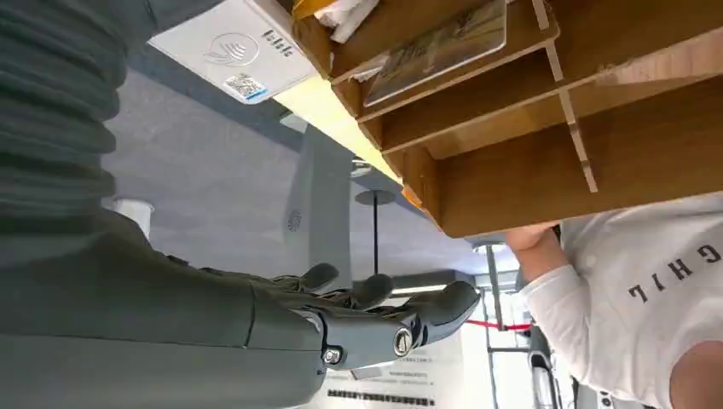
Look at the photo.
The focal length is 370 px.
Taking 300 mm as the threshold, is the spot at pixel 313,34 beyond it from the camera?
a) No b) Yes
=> a)
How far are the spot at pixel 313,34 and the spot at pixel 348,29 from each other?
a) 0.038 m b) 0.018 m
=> b)
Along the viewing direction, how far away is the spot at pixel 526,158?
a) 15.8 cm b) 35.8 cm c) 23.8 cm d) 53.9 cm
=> c)
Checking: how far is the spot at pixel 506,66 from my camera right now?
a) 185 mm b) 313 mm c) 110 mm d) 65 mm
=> a)
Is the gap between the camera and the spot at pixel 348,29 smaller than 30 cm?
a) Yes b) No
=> a)
